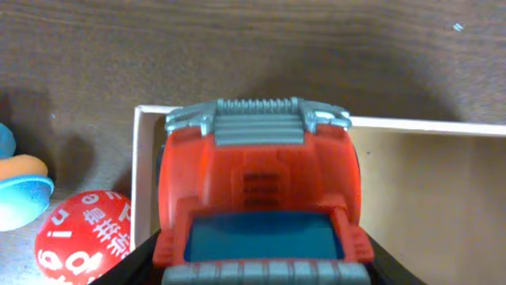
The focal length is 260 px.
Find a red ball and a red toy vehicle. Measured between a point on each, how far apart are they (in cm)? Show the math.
Red ball: pixel (83, 236), depth ≈ 15.6 cm
Red toy vehicle: pixel (258, 190), depth ≈ 7.0 cm
Difference in the image plane ≈ 11.4 cm
Depth difference = 15.6 - 7.0 = 8.6 cm
Total distance = sqrt(difference in the image plane^2 + depth difference^2) = sqrt(11.4^2 + 8.6^2) = 14.3 cm
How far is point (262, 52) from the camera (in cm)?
19.0
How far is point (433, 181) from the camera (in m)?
0.180
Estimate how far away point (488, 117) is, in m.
0.173
